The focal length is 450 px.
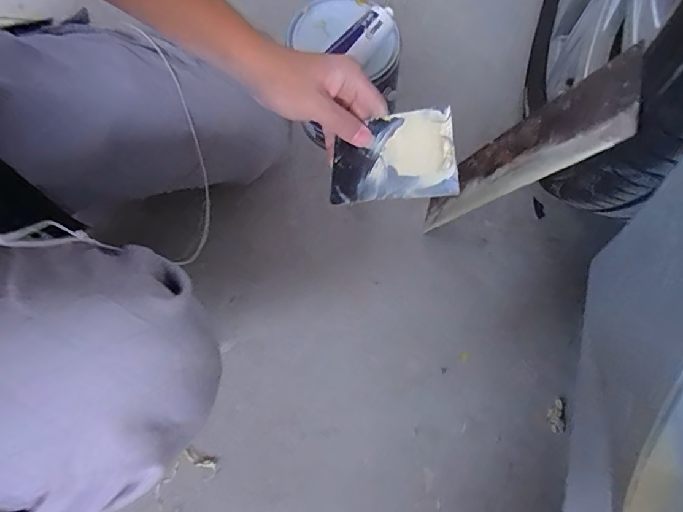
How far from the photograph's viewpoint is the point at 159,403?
0.264m

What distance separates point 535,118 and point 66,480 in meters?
0.478

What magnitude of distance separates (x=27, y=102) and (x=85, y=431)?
35.9 centimetres

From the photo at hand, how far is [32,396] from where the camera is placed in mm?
233

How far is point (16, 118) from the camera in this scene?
452 millimetres

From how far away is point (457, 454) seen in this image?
56.2 cm

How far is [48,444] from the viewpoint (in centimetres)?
23.9

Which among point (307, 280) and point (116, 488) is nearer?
point (116, 488)

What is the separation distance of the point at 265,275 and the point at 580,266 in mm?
456

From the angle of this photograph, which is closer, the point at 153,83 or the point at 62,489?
the point at 62,489

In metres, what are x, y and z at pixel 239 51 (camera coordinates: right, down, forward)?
(-0.086, -0.175, 0.398)

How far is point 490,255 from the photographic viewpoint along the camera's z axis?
0.659m

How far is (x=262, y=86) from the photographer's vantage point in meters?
0.400

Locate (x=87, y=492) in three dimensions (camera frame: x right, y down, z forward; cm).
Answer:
(-13.4, 12.6, 25.6)

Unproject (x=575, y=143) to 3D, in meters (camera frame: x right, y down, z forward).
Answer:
(0.208, -0.099, 0.383)

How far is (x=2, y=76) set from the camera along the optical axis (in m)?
0.454

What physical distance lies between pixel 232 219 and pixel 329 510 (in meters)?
0.405

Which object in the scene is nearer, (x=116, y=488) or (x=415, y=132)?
(x=116, y=488)

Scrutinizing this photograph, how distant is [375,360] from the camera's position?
630 millimetres

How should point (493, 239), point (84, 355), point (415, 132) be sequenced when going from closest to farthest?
point (84, 355) → point (415, 132) → point (493, 239)

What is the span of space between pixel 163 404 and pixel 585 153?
366mm

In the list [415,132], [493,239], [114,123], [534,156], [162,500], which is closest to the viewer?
[415,132]

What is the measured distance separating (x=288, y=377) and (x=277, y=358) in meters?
0.031
